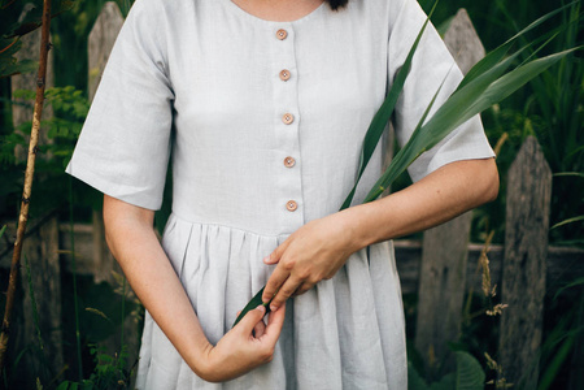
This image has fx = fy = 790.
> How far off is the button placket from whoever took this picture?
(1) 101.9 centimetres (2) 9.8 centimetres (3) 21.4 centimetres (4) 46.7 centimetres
1
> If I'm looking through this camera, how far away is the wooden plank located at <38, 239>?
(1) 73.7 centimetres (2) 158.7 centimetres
2
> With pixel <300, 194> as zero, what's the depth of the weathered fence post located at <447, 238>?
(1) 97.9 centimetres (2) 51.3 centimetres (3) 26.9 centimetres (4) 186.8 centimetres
2
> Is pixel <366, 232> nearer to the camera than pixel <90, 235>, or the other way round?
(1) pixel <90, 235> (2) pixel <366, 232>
2
